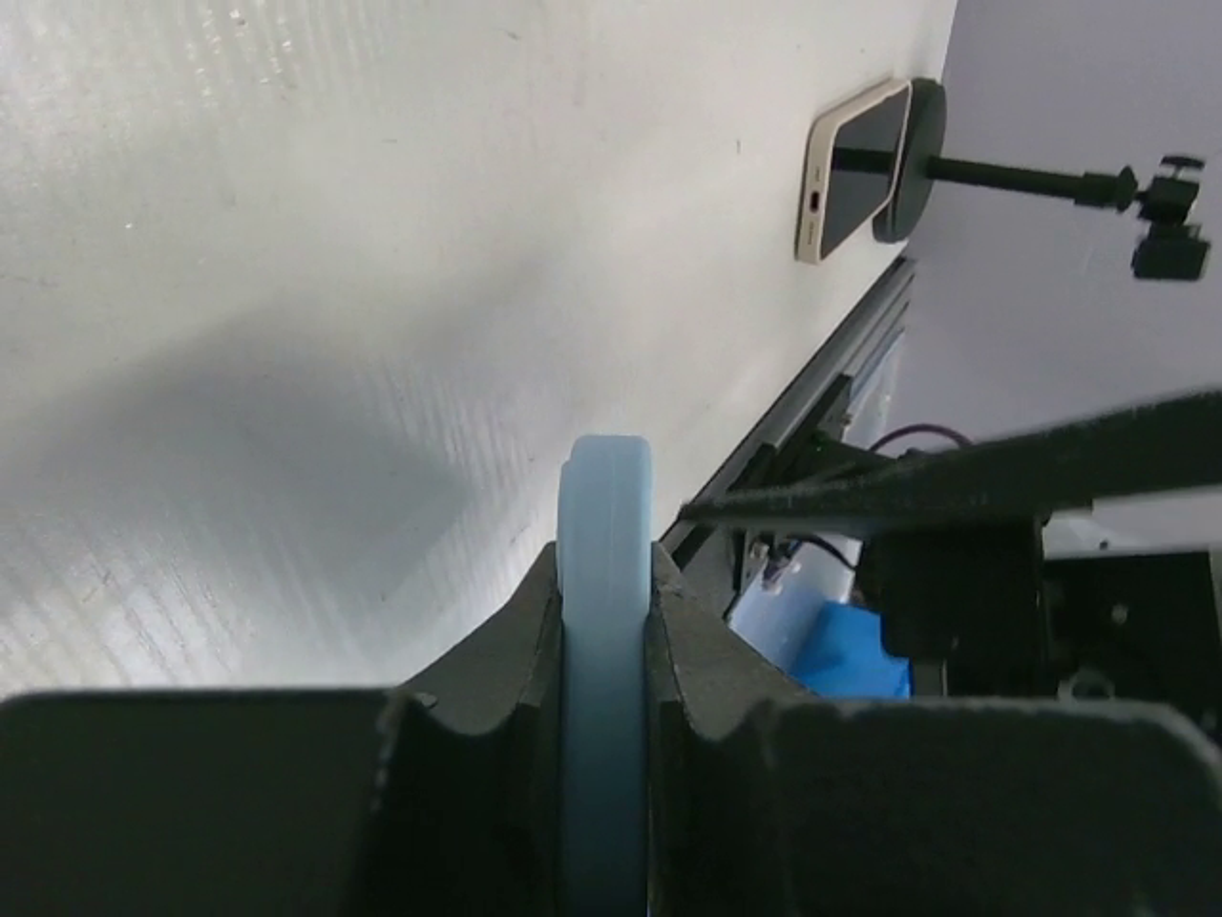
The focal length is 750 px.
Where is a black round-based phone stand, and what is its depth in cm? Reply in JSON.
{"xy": [898, 218], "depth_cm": 52.8}
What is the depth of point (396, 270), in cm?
17.0
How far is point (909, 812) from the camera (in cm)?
3.1
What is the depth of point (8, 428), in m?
0.114
